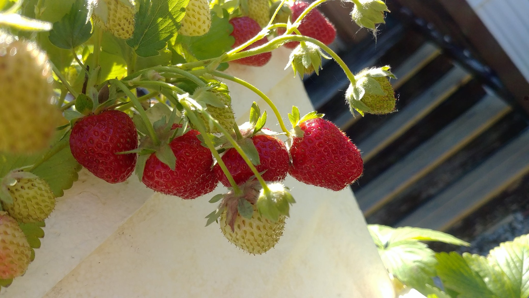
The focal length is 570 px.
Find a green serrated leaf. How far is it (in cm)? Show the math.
Position in the image: (425, 236)
Endpoints: (392, 232), (469, 243)
Size in pixels = √((469 − 392)² + (243 − 232)²) = 78 px
True size ≈ 5.9 cm
Distance from the camera = focal length × true size / size in pixels = 570 × 5.9 / 78 = 43.1 cm
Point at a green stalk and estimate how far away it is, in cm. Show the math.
Position in the image: (293, 38)
Endpoints: (229, 55), (345, 62)
Size in pixels = √((345 − 229)² + (62 − 55)²) = 116 px
True size ≈ 4.8 cm
Distance from the camera = focal length × true size / size in pixels = 570 × 4.8 / 116 = 23.6 cm
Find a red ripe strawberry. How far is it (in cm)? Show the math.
Position in the image: (185, 171)
Endpoints: (144, 183), (212, 159)
Size in pixels = √((212 − 144)² + (183 − 159)²) = 72 px
True size ≈ 3.0 cm
Distance from the camera = focal length × true size / size in pixels = 570 × 3.0 / 72 = 23.8 cm
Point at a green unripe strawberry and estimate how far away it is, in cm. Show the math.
Position in the image: (253, 232)
Endpoints: (220, 229), (282, 234)
Size in pixels = √((282 − 220)² + (234 − 229)²) = 62 px
True size ≈ 2.4 cm
Distance from the camera = focal length × true size / size in pixels = 570 × 2.4 / 62 = 22.1 cm
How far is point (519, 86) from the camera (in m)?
0.540
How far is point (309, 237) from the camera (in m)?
0.342
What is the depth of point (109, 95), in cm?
24.1
